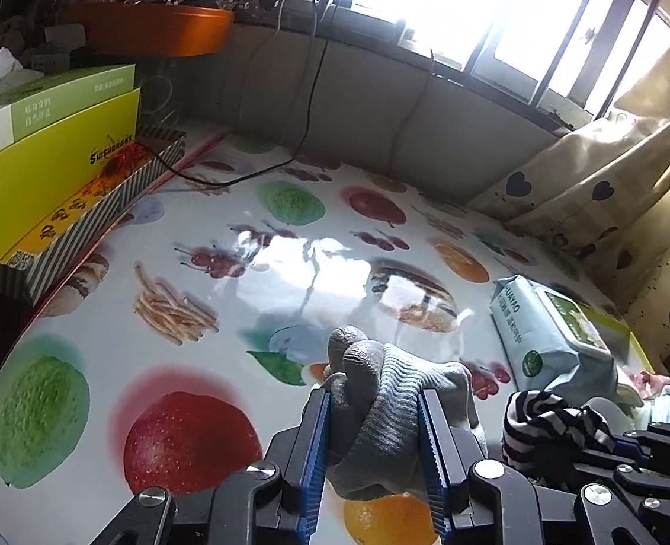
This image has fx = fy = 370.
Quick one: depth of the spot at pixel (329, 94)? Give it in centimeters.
approx. 58.4 cm

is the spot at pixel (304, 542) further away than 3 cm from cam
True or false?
true

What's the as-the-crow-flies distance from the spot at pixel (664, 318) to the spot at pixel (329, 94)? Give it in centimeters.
approx. 97.0 cm

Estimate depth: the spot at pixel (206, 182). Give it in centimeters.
approx. 40.8 cm

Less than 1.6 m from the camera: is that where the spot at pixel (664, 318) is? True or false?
true

